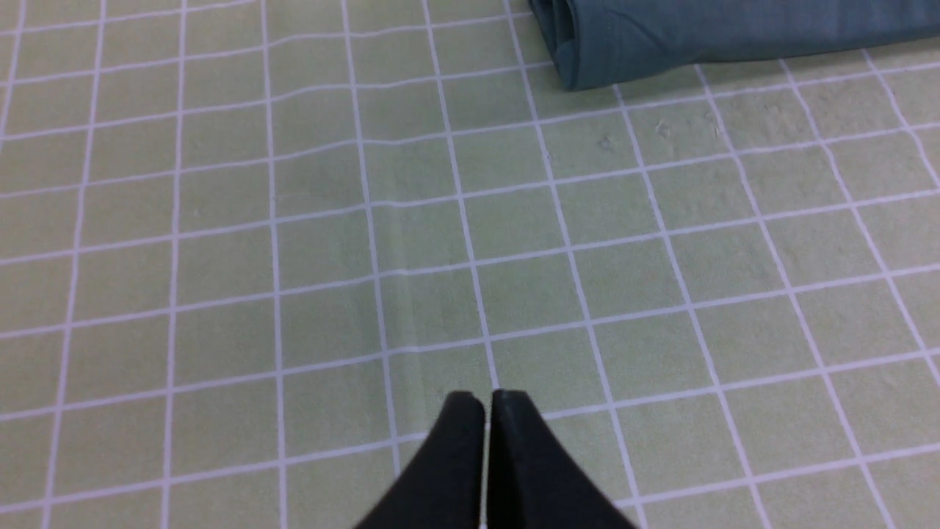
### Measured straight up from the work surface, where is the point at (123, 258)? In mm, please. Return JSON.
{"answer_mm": 0}

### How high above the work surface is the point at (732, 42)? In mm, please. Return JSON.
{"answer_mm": 25}

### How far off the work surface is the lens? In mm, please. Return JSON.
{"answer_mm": 286}

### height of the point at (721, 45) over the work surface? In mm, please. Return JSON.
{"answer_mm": 25}

